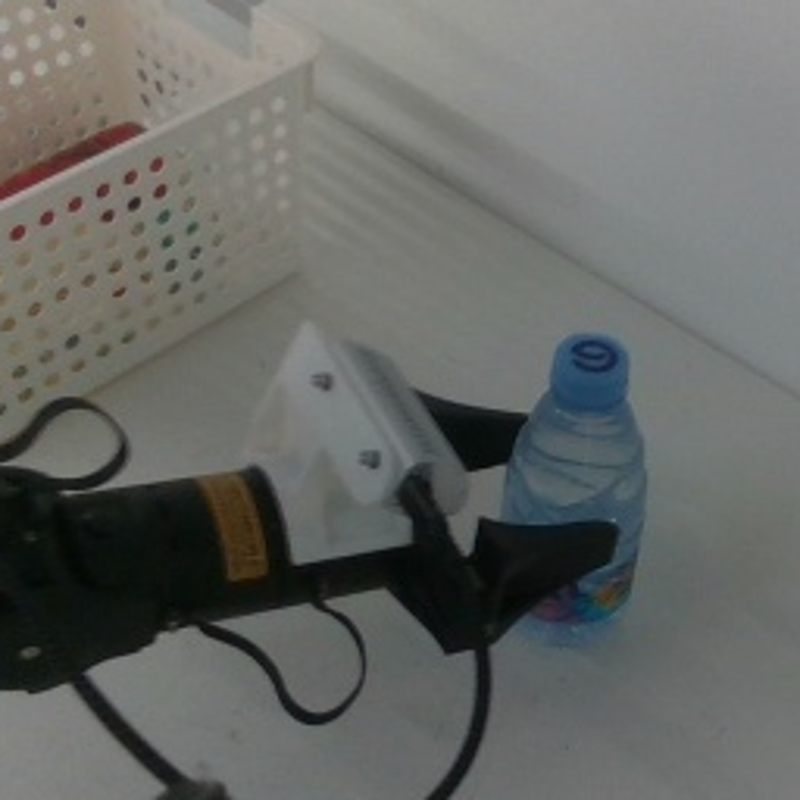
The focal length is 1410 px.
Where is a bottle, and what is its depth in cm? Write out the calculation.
Pixel: (579, 498)
Edge pixels: (504, 476), (647, 489)
Size in pixels = √((647 − 504)² + (489 − 476)²) = 144 px
Actual size ≈ 6.1 cm
Depth = focal length × actual size ÷ size in pixels = 1410 × 6.1 ÷ 144 = 59.7 cm
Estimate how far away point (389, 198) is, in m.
0.886
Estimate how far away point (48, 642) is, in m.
0.478
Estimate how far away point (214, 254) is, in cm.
75.2
